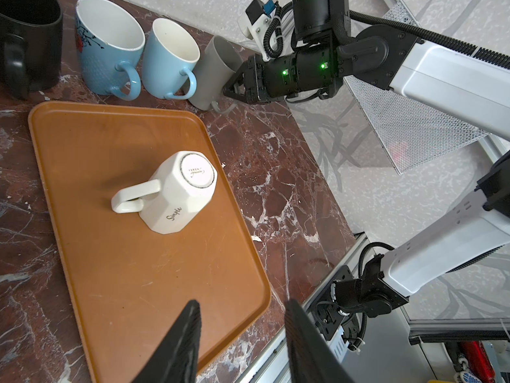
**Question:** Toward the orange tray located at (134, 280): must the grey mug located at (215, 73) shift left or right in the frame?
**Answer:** left

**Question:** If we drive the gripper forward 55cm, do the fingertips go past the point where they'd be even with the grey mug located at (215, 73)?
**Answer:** yes

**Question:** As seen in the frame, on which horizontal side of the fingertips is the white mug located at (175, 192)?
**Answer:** left

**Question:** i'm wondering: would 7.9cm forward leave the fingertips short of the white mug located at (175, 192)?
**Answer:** yes

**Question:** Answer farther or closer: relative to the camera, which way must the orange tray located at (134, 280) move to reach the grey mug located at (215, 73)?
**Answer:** farther

